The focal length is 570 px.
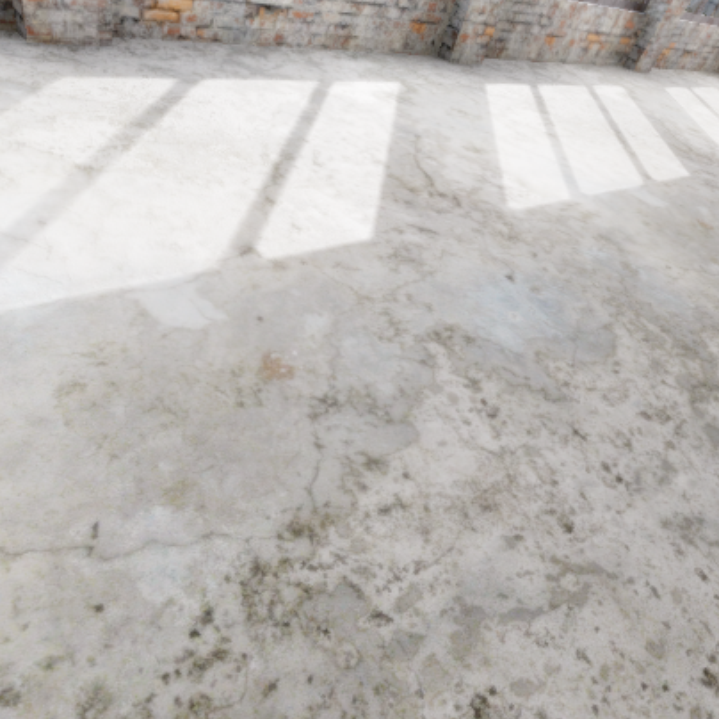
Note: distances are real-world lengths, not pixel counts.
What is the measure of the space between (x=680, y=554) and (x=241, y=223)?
8.39ft

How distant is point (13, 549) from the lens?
4.88 ft

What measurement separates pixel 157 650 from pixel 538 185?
443 centimetres

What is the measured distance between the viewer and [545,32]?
810 cm

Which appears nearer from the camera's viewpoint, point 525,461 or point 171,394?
point 171,394

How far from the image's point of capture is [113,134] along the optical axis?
347 centimetres

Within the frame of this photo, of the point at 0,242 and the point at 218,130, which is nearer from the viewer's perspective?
the point at 0,242

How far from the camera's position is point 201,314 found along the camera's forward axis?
2.47 meters

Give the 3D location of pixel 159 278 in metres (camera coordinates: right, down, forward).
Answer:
(-0.90, -0.35, 2.57)

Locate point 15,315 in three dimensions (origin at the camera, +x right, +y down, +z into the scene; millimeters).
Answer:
(-1317, -155, 2156)

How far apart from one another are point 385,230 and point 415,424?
5.14 feet

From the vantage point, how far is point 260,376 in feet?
7.46

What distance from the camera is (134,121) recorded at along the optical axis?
145 inches

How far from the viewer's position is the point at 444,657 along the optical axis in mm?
1592

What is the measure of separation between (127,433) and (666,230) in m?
4.54

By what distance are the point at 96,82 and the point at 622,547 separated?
415 centimetres

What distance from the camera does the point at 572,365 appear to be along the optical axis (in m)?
2.96

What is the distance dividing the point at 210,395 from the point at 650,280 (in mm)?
3209

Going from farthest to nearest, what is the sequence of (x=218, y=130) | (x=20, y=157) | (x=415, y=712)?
1. (x=218, y=130)
2. (x=20, y=157)
3. (x=415, y=712)

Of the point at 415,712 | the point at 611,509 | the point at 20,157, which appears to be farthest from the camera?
the point at 20,157

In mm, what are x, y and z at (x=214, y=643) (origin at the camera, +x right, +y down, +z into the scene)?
(-394, 771, 1444)

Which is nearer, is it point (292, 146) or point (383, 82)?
point (292, 146)

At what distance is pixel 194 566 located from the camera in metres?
1.59
